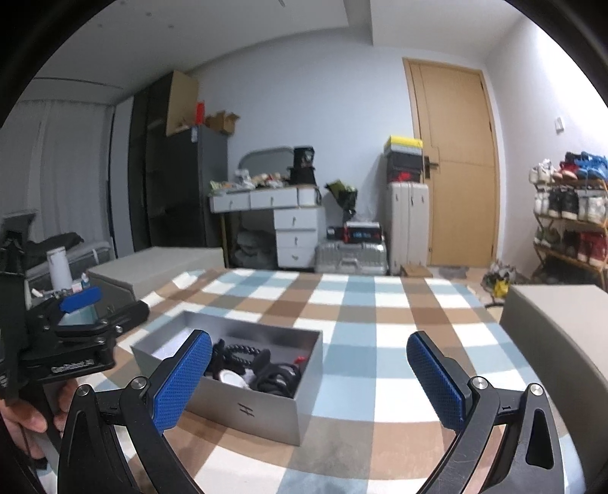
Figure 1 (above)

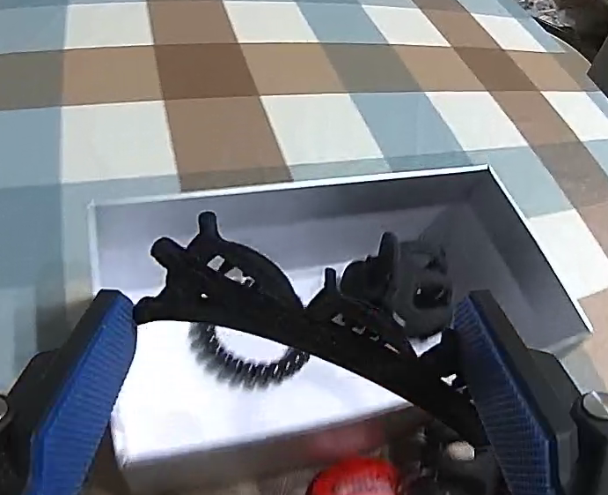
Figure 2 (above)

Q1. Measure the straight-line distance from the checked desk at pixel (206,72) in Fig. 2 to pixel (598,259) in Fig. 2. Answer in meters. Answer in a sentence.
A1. Going straight from the checked desk at pixel (206,72) in Fig. 2 to pixel (598,259) in Fig. 2 covers 0.29 m.

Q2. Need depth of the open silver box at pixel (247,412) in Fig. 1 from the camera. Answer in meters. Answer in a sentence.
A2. The distance between the lens and the open silver box at pixel (247,412) in Fig. 1 is 0.15 m.

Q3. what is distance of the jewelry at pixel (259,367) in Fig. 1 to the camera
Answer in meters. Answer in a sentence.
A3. Along the camera's viewing axis, the jewelry at pixel (259,367) in Fig. 1 is 0.21 m out.

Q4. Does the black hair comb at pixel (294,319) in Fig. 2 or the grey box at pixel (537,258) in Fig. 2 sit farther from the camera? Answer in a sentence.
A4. Of the black hair comb at pixel (294,319) in Fig. 2 and the grey box at pixel (537,258) in Fig. 2, the one with the larger depth is the grey box.

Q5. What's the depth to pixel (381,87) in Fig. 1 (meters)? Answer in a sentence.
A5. The camera sees pixel (381,87) in Fig. 1 at a depth of 1.67 m.

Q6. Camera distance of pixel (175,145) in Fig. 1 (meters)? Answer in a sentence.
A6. Pixel (175,145) in Fig. 1 is at a depth of 1.76 m.

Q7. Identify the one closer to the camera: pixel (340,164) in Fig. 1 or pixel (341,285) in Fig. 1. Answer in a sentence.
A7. Of pixel (340,164) in Fig. 1 and pixel (341,285) in Fig. 1, the camera is closer to pixel (341,285) in Fig. 1.

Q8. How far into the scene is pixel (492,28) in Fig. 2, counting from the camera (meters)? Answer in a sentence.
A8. In camera coordinates, pixel (492,28) in Fig. 2 has a depth of 0.48 m.

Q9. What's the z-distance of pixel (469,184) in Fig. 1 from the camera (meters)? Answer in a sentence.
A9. The depth of pixel (469,184) in Fig. 1 is 1.73 m.

